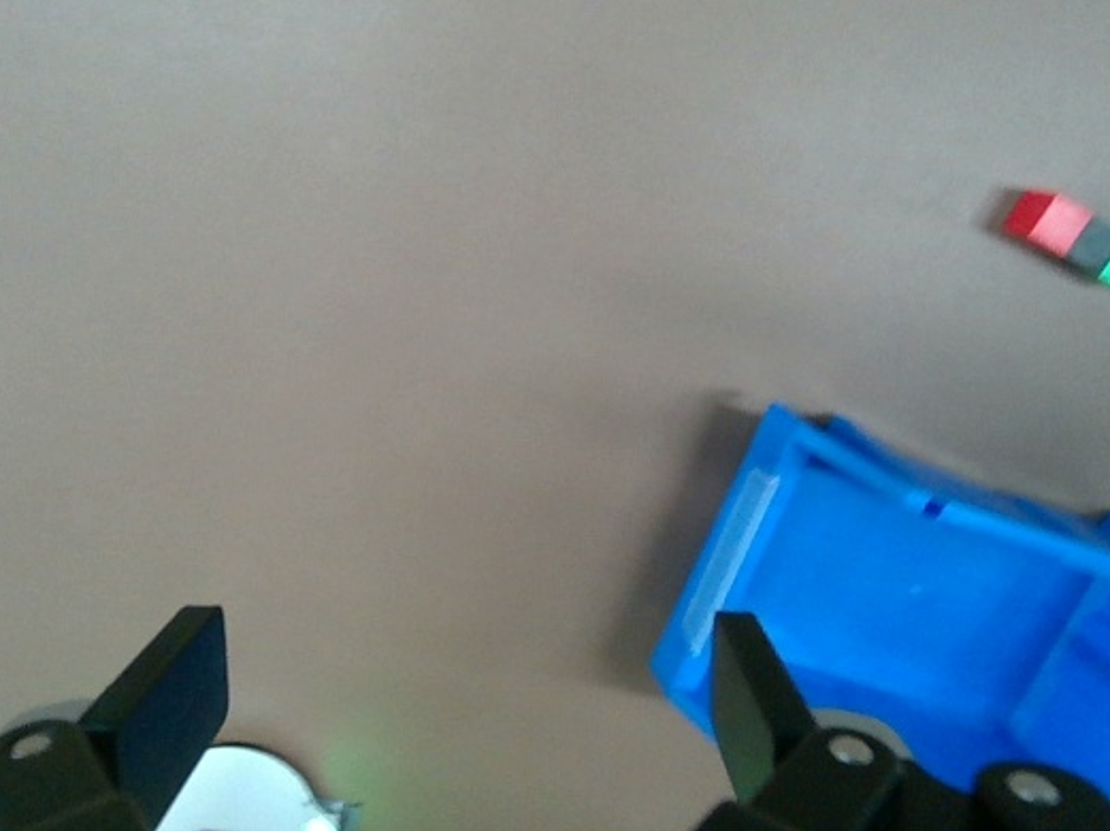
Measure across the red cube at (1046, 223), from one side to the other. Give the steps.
Physical size: about 4.0 cm
Opposite edges: (1035, 245), (1061, 194)
Size in pixels = sqrt((1061 - 1035)^2 + (245 - 194)^2) = 57 px
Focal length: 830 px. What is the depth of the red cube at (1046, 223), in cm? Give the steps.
Depth = focal length * physical size / size in pixels = 830 * 4.0 / 57 = 58.2 cm
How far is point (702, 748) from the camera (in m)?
0.737
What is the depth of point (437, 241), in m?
0.614
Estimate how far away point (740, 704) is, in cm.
13.0
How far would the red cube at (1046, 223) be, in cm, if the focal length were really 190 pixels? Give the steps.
Depth = focal length * physical size / size in pixels = 190 * 4.0 / 57 = 13.3 cm
